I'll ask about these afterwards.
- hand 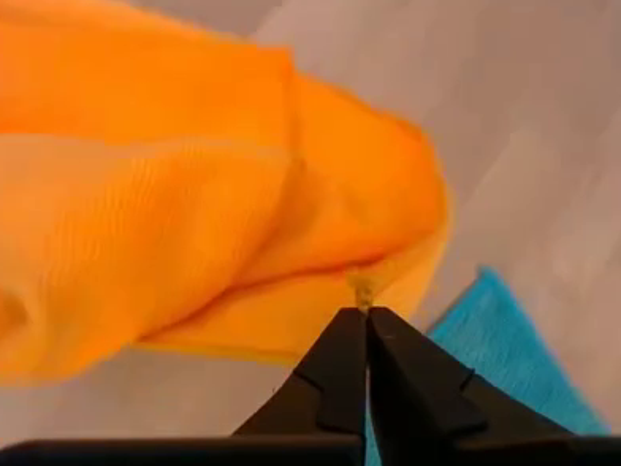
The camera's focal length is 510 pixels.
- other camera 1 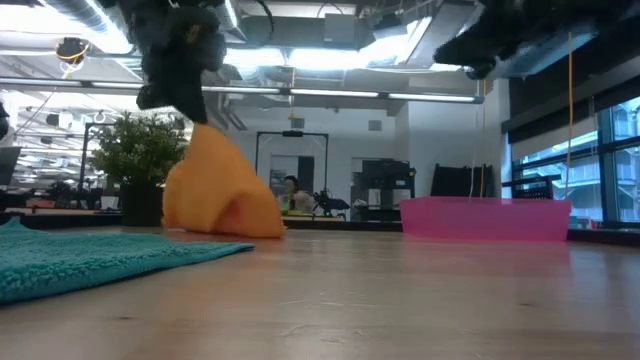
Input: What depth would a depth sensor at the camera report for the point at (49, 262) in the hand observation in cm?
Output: The camera is 16.7 cm from the point at (49, 262) in the hand observation.
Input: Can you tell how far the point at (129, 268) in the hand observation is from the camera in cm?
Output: Approximately 18.1 cm.
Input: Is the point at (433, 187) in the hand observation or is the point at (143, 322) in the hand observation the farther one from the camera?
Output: The farther one is the point at (433, 187) in the hand observation.
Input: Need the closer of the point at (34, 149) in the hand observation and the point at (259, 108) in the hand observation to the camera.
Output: The closer one is the point at (34, 149) in the hand observation.
